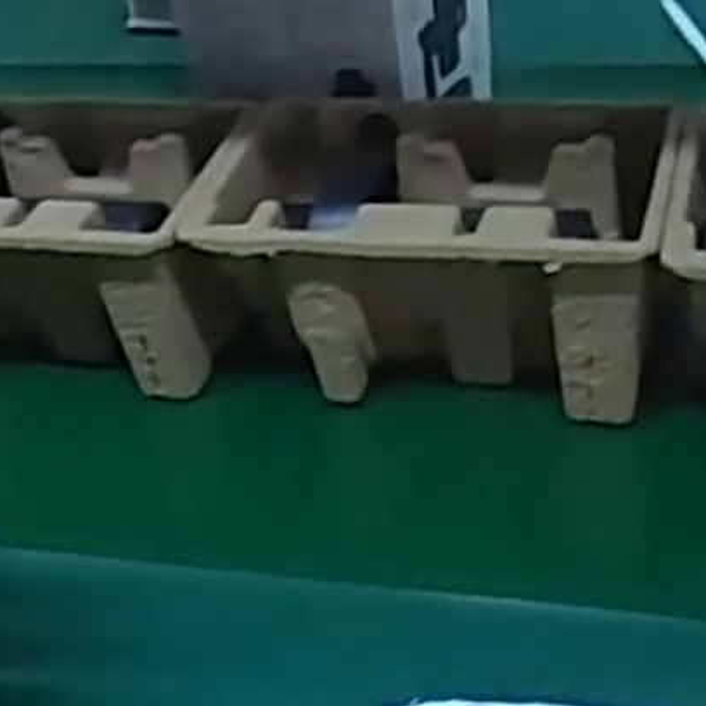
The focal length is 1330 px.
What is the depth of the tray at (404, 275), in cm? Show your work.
Opposite edges: (178, 221), (649, 259)
True size ≈ 24.2 cm
Apparent size = √((649 - 178)² + (259 - 221)²) = 473 px
Depth = focal length · true size / apparent size = 1330 · 24.2 / 473 = 68.0 cm
